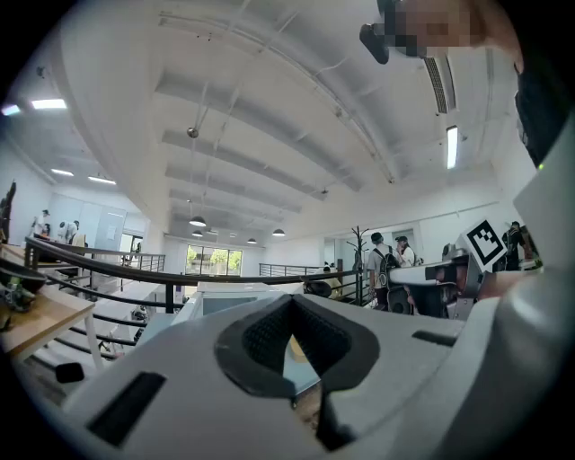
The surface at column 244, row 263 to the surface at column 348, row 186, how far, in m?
5.39m
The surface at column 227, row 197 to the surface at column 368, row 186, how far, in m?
5.21m
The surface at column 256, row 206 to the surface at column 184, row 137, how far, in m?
3.77m
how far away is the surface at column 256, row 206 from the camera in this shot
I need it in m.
5.85m
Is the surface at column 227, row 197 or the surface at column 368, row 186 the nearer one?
the surface at column 368, row 186
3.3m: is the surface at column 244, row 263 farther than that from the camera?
yes
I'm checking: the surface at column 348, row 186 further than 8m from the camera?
no
